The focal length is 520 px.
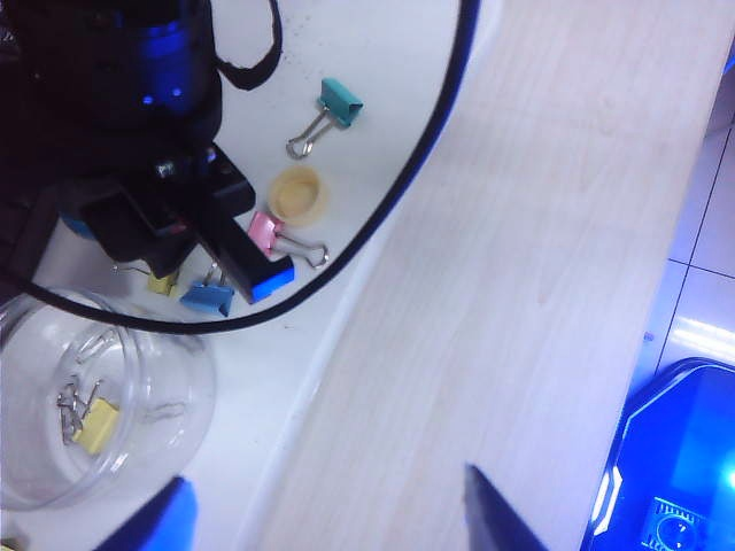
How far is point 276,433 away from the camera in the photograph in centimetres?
26.8

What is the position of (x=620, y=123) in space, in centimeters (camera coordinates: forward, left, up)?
(32.8, -15.2, 9.6)

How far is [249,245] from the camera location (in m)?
0.177

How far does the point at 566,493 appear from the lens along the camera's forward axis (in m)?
0.282

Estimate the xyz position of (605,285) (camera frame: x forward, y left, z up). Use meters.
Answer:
(0.305, -0.133, -0.005)

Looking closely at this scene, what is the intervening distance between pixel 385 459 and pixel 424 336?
7.6 cm

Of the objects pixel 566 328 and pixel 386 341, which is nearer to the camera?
pixel 566 328

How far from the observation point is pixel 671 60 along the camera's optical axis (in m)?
0.330

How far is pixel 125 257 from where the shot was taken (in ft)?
0.608

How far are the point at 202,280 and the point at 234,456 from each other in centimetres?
9.9

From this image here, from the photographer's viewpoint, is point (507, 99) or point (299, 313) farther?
point (507, 99)

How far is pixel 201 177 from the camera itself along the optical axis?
0.192m

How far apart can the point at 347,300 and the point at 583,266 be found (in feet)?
0.470

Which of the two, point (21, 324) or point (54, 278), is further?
point (54, 278)

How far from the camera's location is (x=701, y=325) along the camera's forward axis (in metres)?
0.980

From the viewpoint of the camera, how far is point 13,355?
0.889ft

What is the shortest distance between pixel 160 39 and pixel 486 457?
0.839ft

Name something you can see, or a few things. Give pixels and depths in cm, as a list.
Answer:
- pale round cap [300,195]: 29.5 cm
- wooden tabletop [517,230]: 32.5 cm
- pink clip [267,233]: 29.1 cm
- teal clip [334,109]: 30.3 cm
